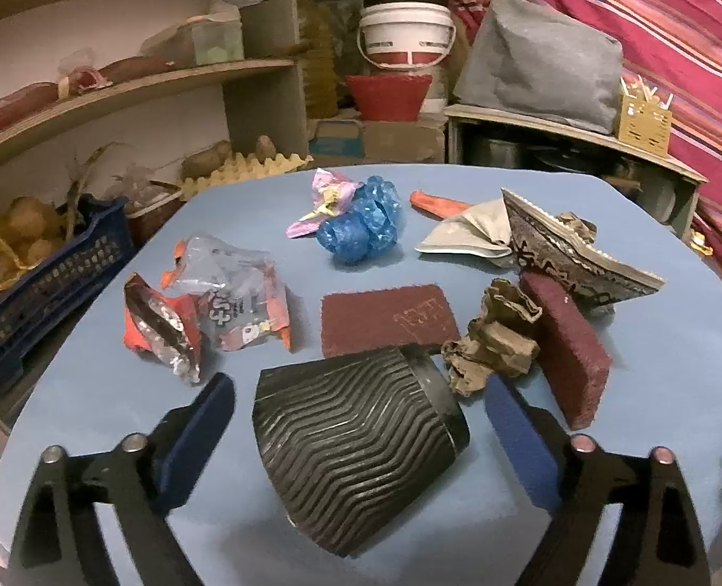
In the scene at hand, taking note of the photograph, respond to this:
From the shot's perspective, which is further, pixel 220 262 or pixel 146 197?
pixel 146 197

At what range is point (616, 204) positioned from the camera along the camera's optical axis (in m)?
0.378

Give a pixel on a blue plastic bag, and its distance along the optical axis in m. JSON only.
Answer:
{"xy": [361, 222], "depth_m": 0.263}

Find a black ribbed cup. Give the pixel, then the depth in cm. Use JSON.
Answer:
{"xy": [358, 443], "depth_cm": 10.6}

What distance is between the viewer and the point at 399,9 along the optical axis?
2.243 feet

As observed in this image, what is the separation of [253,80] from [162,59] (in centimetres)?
35.4

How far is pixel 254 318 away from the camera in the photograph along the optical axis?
0.207 metres

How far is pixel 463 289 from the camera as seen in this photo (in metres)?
0.244

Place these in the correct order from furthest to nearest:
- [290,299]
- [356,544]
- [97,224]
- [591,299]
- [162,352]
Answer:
1. [97,224]
2. [290,299]
3. [162,352]
4. [591,299]
5. [356,544]

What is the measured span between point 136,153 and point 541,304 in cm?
80.7

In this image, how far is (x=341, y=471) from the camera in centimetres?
10.2

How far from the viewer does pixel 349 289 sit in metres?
0.252

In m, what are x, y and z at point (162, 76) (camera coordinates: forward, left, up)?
(0.357, 0.307, 0.333)

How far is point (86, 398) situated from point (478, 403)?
26.5 cm

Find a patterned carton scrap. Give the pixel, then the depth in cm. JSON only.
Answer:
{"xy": [566, 246], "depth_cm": 13.5}

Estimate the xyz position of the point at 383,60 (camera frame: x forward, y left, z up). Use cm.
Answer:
(81.3, -7.1, 70.2)

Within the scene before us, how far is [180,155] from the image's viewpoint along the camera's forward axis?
702 millimetres

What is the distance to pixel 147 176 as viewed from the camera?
52.0 centimetres

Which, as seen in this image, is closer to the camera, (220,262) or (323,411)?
(323,411)

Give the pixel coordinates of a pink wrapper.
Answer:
(323, 198)

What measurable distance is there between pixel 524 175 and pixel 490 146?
426 mm

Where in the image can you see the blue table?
[651,374]
